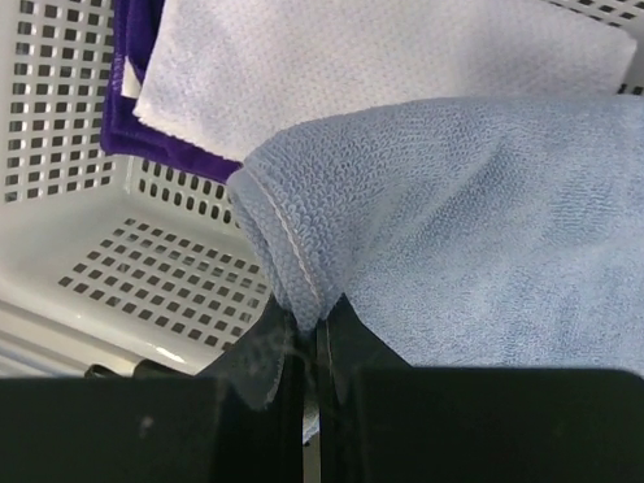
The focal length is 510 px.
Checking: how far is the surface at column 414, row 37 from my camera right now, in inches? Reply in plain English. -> The surface at column 414, row 37 has a depth from the camera of 10.0 in.
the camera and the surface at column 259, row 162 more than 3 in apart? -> Yes.
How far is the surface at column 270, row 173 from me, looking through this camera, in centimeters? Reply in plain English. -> The surface at column 270, row 173 appears at a camera distance of 12.0 cm.
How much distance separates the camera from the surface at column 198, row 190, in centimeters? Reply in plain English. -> The depth of the surface at column 198, row 190 is 35.2 cm.
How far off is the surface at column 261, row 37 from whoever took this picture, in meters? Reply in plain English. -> The range from the camera to the surface at column 261, row 37 is 0.267 m.
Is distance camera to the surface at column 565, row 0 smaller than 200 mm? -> No.
